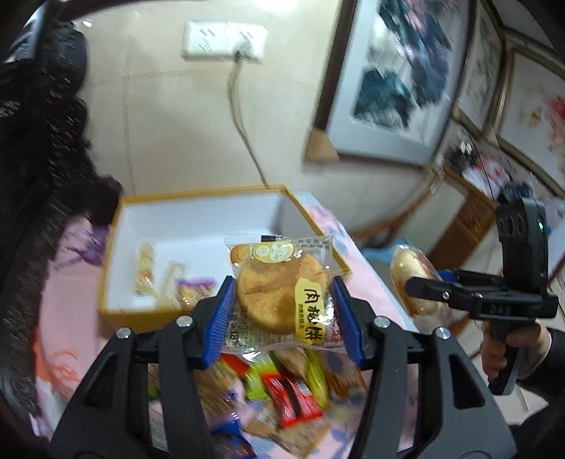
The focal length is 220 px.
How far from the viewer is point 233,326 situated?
105 millimetres

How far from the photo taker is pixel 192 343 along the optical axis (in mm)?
67

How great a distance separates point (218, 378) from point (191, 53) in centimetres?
57.9

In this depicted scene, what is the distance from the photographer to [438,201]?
35.57 inches

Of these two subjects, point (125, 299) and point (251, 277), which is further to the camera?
point (125, 299)

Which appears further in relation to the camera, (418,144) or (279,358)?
(418,144)

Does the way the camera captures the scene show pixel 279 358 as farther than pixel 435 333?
Yes

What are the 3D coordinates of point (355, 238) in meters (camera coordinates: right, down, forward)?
(0.273, 0.051, 0.784)

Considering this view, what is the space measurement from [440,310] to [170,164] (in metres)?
0.57

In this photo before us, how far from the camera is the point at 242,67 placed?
1.271 ft

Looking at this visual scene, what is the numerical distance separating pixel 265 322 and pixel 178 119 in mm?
481

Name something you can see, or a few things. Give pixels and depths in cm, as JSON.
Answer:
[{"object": "wrapped round pastry", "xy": [279, 293], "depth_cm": 10.8}, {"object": "box", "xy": [116, 226], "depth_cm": 26.4}]

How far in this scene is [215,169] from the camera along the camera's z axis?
529 millimetres

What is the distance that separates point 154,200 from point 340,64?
52.2 centimetres

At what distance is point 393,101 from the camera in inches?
21.58

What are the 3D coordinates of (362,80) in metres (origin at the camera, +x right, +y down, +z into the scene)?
(0.221, -0.397, 0.469)

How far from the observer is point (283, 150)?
57.1 centimetres

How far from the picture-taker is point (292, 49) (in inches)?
15.38
